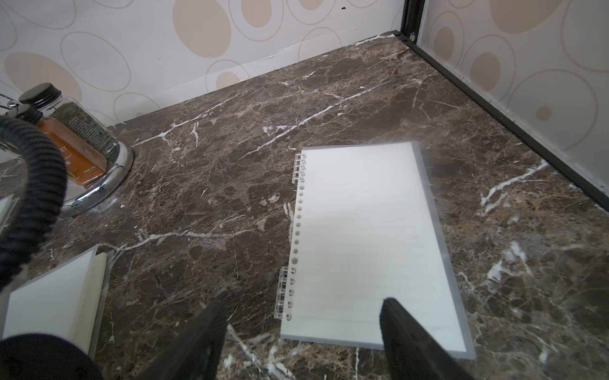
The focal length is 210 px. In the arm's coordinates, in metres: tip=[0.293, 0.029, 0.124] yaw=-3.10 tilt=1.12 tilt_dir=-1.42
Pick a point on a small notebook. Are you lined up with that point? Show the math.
Small notebook: at (369, 252)
Spot straight below the gripper: (332, 333)
Offset right in the image ≈ 0.041 m
Offset up in the image ≈ 0.064 m
Image right, in the arm's axes = (cos(yaw), sin(yaw)) = (cos(-3.10), sin(-3.10)) = (-0.999, -0.042)
Image up, in the arm's axes = (-sin(yaw), cos(yaw)) = (0.042, -0.999)
Move = offset right × image right + offset up × image up = 0.041 × (-0.999, -0.042) + 0.064 × (0.042, -0.999) = (-0.038, -0.066) m
Target = tip + move = (0.293, 0.029) + (-0.038, -0.066) = (0.255, -0.037) m
Distance to move = √((-0.038)² + (-0.066)²) = 0.076 m
Lined up (within 0.02 m)? 0.076 ≥ 0.02, so no
